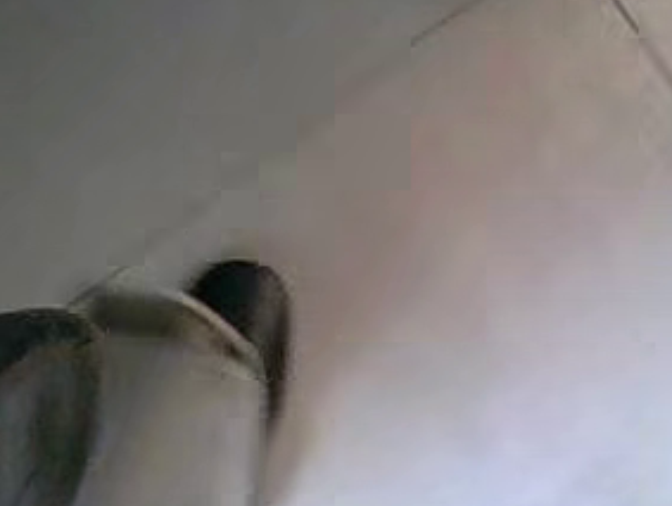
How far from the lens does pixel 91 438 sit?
0.107m

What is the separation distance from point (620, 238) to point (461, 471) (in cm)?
18.5

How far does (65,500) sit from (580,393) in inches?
22.41

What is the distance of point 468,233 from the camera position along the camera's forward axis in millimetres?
628

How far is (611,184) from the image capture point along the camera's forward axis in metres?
0.632

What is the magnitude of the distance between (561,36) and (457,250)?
0.506ft

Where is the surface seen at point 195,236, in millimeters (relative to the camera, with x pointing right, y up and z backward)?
(-91, 10, -626)

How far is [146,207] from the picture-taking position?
63.6 cm

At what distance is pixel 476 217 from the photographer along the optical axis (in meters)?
0.628

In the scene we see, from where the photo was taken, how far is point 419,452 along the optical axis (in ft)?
2.067

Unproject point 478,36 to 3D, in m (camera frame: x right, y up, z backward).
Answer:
(0.091, 0.138, -0.628)

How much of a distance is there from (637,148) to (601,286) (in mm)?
93

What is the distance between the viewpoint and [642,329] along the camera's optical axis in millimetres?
633

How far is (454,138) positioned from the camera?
24.67 inches

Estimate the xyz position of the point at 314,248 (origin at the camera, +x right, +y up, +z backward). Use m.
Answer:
(-0.014, 0.002, -0.626)

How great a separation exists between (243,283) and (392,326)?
101mm

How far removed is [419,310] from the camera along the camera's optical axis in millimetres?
629

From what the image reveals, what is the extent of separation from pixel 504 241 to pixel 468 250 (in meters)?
0.024
